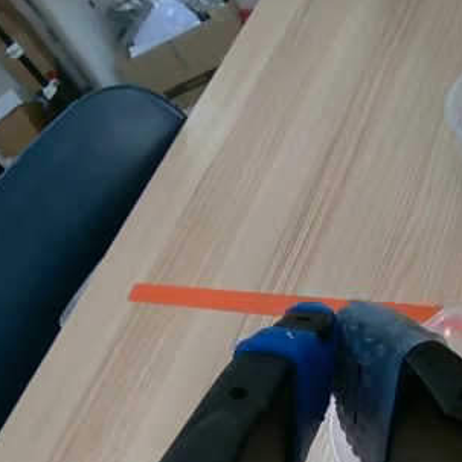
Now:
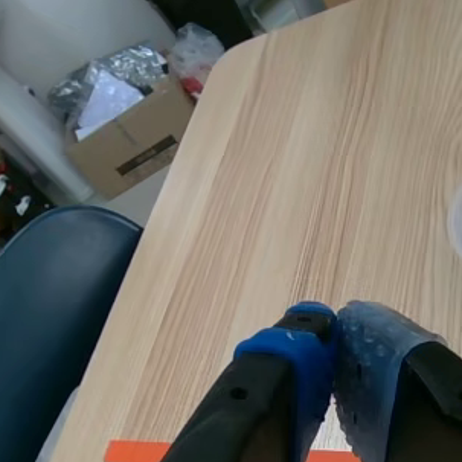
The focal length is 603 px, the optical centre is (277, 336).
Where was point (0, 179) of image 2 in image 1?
[53, 83]
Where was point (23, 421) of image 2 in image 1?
[59, 270]
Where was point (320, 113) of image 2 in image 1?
[363, 28]
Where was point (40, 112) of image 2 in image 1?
[97, 24]
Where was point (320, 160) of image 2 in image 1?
[356, 68]
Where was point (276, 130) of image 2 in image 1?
[321, 40]
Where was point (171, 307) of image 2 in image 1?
[203, 181]
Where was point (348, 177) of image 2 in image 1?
[377, 84]
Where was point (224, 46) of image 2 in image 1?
out of view
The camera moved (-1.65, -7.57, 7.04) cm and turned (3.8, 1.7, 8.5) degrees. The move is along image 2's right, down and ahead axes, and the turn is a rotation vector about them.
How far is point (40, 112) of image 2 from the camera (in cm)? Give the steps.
Match in image 1: (97, 24)
Lens distortion: too large to triangulate
Depth by eye ≈ 225.7 cm
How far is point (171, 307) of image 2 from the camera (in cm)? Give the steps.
Match in image 1: (203, 181)
Lens distortion: small
Corrected for the turn = (203, 181) rotated by (-3.8, -1.7, -8.5) degrees = (167, 236)
Parallax in y = 236 - 307 = -71 px
Pixels from centre = 236 - 336 = -100 px
Depth = (focal length × move down - pixels from centre × move ahead) / parallax = (603 × (-7.57) - (-100) × 7.04) / (-71) = (-4564.71 - (-704)) / (-71) = -3860.71 / (-71) = 54.4 cm
